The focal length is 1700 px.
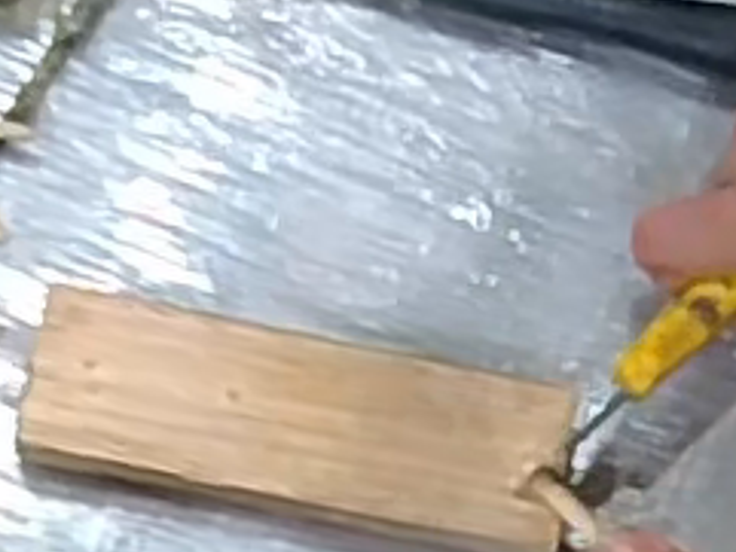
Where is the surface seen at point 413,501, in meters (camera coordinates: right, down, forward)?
(0.013, 0.065, 0.498)

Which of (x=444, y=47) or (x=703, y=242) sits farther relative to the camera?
(x=444, y=47)

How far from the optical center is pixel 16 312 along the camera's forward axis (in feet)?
1.725

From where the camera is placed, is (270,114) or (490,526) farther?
(270,114)

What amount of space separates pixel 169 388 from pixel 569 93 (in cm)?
17.4

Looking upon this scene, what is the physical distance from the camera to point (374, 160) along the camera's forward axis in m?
0.556

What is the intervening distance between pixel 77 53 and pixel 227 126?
2.25 inches

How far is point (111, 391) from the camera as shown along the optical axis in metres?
0.497

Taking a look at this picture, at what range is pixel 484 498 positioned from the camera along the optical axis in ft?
1.652

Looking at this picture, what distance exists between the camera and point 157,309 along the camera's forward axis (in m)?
0.508

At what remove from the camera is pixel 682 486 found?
53.2 cm

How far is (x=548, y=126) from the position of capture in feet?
1.864

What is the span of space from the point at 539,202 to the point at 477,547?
116 millimetres

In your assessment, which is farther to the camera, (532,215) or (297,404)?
(532,215)

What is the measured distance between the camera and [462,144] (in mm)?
561

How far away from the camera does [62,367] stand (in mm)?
499

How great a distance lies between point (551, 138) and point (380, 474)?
0.136 meters

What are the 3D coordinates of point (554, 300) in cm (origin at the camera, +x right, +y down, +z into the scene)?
(5.9, 0.8, 54.5)

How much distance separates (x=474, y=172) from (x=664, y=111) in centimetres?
7.0

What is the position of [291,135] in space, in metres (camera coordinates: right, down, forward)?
(-0.025, -0.046, 0.557)

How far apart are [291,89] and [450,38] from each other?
2.23 inches
